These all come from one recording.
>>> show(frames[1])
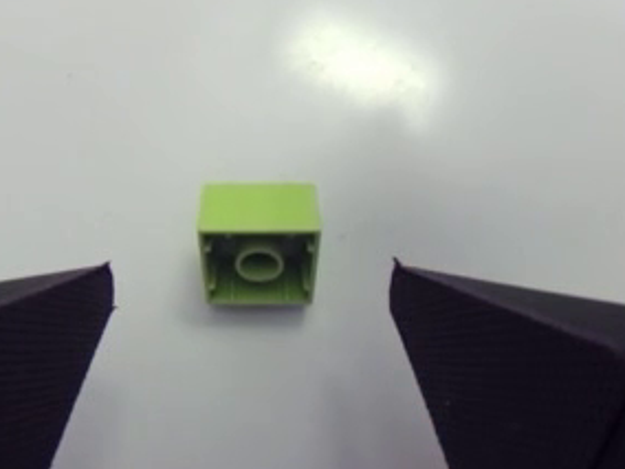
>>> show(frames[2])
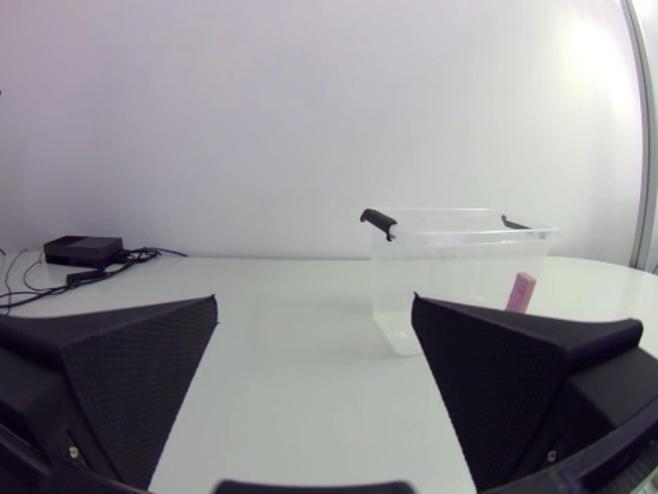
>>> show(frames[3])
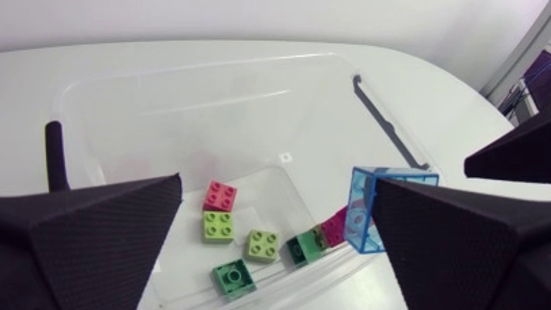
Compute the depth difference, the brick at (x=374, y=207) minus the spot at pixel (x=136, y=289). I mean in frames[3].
2.8 centimeters

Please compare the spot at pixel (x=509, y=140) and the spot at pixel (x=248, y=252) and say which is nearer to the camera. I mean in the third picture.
The spot at pixel (x=509, y=140)

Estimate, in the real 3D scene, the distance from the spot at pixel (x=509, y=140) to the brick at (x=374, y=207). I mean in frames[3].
10.4 centimeters

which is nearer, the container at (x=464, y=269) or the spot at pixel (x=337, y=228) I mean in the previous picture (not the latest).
The container at (x=464, y=269)

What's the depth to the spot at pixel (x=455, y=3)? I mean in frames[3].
70.4 centimeters

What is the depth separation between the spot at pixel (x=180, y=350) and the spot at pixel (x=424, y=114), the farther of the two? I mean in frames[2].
65.6 centimeters

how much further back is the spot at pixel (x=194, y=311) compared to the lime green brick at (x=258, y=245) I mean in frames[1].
2.2 centimeters

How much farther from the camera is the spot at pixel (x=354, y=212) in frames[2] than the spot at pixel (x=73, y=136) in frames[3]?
60.8 centimeters

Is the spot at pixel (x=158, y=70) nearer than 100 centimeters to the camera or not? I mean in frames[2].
Yes

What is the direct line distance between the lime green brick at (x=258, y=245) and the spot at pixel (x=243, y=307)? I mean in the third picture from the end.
3.2 centimeters

